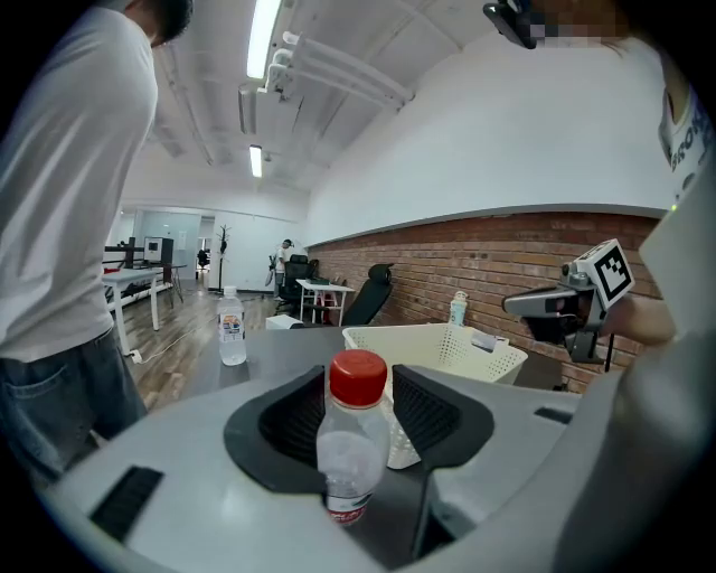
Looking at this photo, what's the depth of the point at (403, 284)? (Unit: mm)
The depth is 1410 mm.

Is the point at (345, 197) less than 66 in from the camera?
no

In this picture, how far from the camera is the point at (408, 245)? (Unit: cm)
Its depth is about 138 cm.

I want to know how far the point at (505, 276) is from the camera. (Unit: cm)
It's 73 cm away.

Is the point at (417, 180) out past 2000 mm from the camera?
no

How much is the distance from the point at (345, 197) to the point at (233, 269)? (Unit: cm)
~355 cm

